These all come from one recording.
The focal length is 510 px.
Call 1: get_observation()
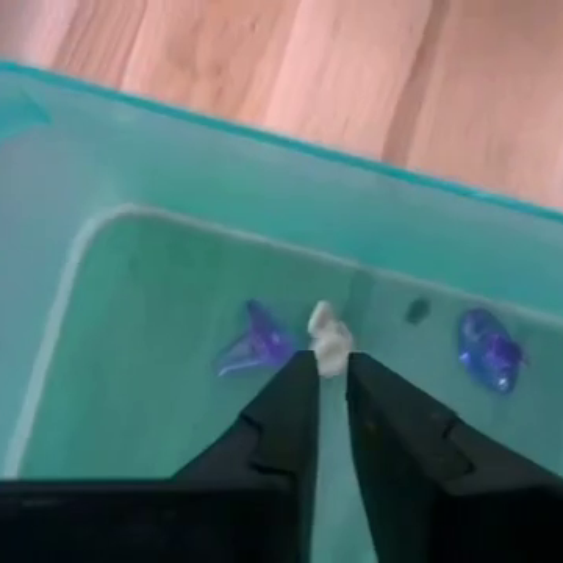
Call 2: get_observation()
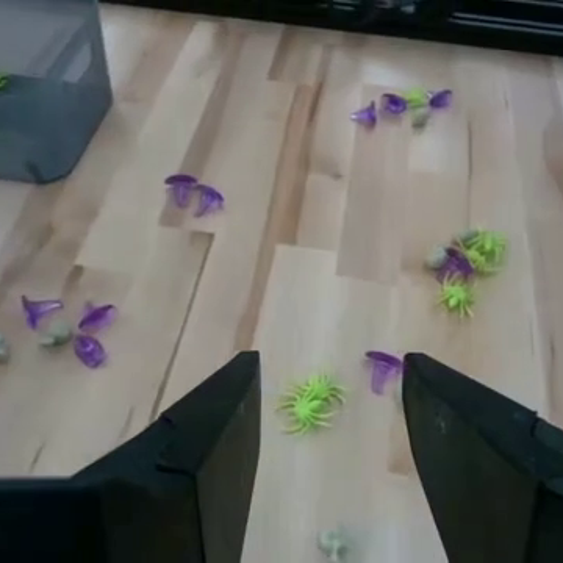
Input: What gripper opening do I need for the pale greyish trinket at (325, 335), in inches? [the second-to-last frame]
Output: I'd estimate 0.5 inches.
